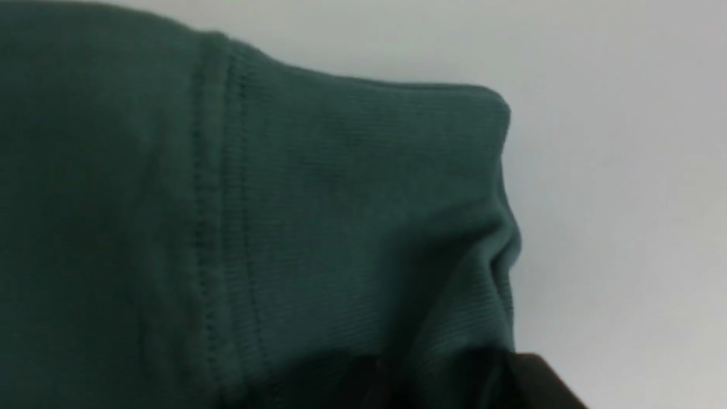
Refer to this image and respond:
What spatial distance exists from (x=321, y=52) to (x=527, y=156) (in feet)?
0.156

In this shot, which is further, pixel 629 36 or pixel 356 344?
pixel 629 36

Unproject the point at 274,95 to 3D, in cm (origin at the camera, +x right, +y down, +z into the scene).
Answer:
(-1.6, -1.9, 12.8)

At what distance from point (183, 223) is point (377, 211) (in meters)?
0.033

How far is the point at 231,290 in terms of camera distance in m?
0.120

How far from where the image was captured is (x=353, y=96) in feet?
0.422

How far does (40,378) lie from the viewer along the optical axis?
128mm

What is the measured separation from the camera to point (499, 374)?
0.114 meters

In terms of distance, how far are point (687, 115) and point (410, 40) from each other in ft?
0.203

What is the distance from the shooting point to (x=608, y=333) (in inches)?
5.38

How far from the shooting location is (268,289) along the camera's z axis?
0.120m

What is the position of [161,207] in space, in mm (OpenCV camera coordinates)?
(-34, 1, 123)

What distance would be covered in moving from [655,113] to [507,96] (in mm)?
32

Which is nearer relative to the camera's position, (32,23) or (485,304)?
(485,304)

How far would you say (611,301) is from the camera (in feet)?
0.454

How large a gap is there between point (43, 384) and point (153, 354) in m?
0.021

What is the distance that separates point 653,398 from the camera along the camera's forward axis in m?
0.133

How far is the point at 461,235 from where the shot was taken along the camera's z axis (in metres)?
0.126

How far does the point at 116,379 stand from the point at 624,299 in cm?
9.6

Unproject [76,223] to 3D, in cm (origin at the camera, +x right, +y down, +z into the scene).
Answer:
(-4.9, 0.3, 12.7)
